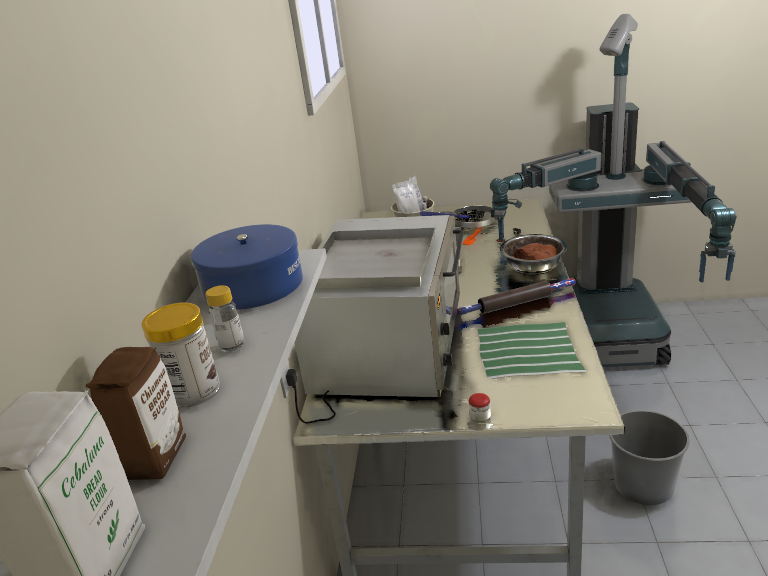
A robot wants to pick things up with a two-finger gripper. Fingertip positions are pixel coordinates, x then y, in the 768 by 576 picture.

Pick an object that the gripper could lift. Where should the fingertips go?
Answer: [[203, 313], [241, 303]]

